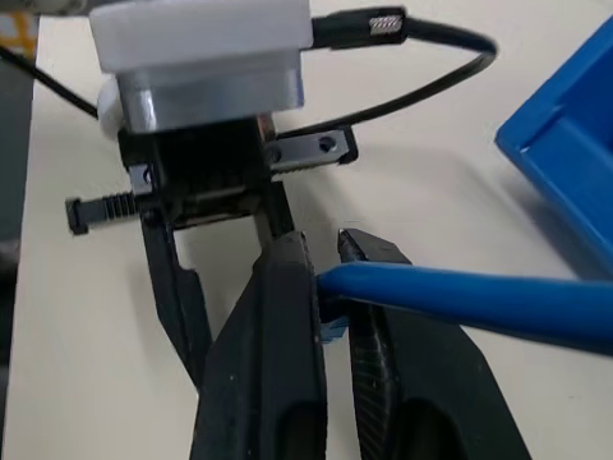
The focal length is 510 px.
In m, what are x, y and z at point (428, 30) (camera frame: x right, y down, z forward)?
(0.038, -0.062, 0.155)

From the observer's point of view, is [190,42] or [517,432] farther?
[190,42]

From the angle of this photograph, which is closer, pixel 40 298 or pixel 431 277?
pixel 431 277

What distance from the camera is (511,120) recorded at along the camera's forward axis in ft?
0.718

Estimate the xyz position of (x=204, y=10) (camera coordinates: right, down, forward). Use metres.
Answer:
(-0.023, -0.050, 0.111)

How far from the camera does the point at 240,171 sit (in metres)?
0.168

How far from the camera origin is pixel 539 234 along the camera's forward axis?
0.768 feet

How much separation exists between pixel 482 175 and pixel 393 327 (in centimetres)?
20.7

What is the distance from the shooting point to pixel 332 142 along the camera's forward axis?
0.181 m

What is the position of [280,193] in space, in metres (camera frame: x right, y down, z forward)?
(-0.009, -0.013, 0.179)

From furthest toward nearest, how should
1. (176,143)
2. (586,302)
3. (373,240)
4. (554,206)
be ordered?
(554,206), (176,143), (373,240), (586,302)

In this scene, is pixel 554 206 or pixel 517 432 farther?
pixel 554 206

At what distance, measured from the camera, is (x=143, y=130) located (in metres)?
0.123

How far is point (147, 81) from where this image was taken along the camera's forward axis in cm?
11.6

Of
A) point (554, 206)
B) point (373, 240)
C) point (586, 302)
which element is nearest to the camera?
point (586, 302)

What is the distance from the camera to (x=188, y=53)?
11.3 cm

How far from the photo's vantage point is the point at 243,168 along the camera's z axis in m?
0.168

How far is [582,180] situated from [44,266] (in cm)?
23.3

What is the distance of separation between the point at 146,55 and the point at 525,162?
160mm

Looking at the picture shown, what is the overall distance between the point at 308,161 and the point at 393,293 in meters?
0.114

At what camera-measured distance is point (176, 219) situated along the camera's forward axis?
6.91 inches
